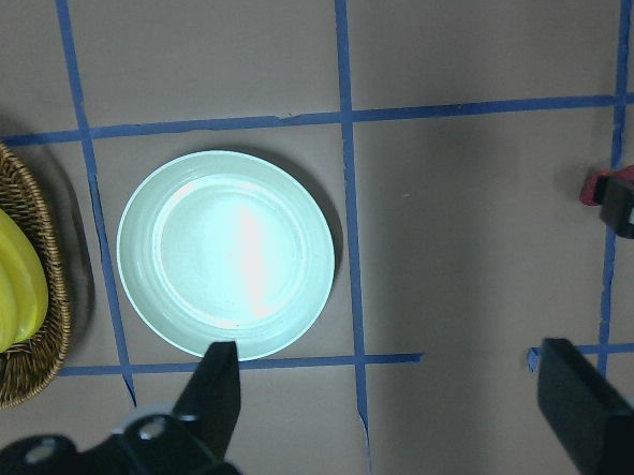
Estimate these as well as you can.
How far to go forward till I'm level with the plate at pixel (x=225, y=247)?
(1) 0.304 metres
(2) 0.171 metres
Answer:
1
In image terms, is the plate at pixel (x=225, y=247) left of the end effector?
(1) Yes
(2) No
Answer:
1
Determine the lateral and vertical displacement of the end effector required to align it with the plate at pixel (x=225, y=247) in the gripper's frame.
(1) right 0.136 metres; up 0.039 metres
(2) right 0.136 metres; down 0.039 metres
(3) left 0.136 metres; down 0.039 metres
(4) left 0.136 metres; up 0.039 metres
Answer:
3
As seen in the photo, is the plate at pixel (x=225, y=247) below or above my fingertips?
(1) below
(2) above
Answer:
2
